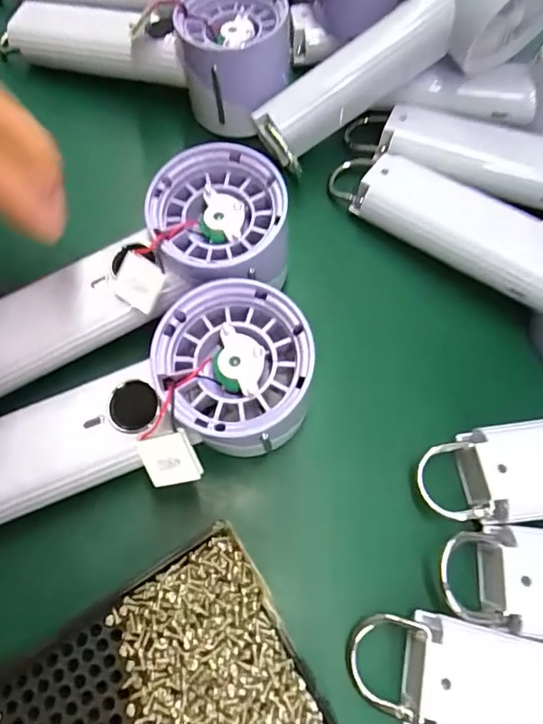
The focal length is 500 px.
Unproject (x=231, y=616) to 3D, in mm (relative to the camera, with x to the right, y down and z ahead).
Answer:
(-16, 97, 200)

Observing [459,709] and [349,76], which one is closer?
[459,709]

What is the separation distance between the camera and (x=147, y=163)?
32.0 centimetres

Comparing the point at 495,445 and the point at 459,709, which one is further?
the point at 495,445

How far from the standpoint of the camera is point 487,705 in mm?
193

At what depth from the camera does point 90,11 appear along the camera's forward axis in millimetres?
293

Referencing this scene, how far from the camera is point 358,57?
0.260 metres

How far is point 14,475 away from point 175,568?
76 mm

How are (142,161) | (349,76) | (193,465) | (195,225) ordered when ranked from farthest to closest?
(142,161), (349,76), (195,225), (193,465)

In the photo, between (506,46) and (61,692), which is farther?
(506,46)

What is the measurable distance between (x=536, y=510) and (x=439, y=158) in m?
0.186

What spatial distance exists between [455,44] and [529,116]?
0.214ft

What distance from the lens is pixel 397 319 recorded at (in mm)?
284

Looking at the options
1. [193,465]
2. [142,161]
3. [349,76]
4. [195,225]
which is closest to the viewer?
[193,465]

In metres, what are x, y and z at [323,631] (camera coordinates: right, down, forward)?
(0.023, 0.123, 0.242)

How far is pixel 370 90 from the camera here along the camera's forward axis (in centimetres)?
27.2

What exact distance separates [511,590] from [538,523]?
1.31 inches

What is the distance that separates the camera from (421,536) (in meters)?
0.246

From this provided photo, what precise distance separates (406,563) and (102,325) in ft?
0.586

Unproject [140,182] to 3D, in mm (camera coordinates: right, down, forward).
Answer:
(-90, -123, 330)

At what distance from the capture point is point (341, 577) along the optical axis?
248mm

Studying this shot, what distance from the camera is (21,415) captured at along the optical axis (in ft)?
0.694

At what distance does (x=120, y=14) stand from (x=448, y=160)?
0.215 meters
